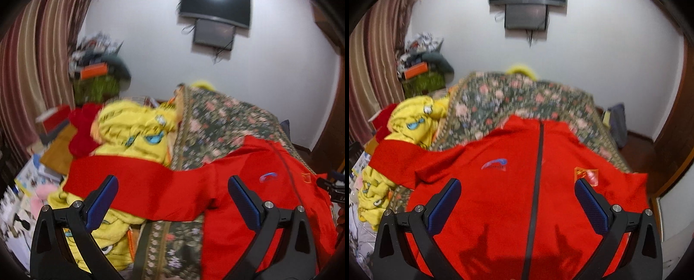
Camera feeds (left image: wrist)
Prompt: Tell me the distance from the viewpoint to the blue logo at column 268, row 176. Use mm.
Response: 289 mm

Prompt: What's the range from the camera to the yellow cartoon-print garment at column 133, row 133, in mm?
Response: 373 mm

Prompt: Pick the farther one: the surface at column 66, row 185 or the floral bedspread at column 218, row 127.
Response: the floral bedspread at column 218, row 127

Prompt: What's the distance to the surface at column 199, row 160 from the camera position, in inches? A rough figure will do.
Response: 18 in

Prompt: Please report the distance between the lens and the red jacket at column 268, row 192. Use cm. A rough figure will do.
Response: 25 cm

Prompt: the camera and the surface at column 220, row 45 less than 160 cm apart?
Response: yes

